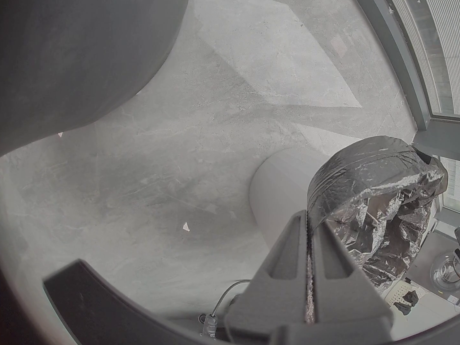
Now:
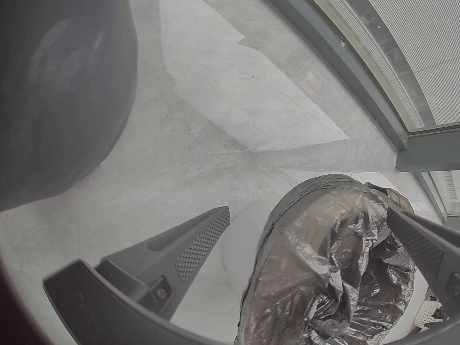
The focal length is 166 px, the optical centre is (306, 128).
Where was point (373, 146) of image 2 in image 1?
[397, 118]
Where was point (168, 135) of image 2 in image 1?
[213, 70]
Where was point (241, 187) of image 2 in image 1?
[276, 131]
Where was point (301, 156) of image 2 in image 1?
[334, 111]
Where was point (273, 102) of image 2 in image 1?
[317, 54]
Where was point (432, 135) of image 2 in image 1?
[453, 123]
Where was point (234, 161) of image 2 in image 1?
[274, 104]
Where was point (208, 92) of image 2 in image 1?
[257, 33]
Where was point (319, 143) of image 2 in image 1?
[351, 103]
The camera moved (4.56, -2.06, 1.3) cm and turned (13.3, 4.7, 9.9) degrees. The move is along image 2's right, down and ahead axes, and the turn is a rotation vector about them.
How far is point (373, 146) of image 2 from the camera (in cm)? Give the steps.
Match in image 1: (397, 118)
Lens distortion: too large to triangulate
Estimated depth ≈ 57.5 cm
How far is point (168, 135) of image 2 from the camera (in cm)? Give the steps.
Match in image 1: (213, 70)
Lens distortion: too large to triangulate
Estimated depth ≈ 22.0 cm
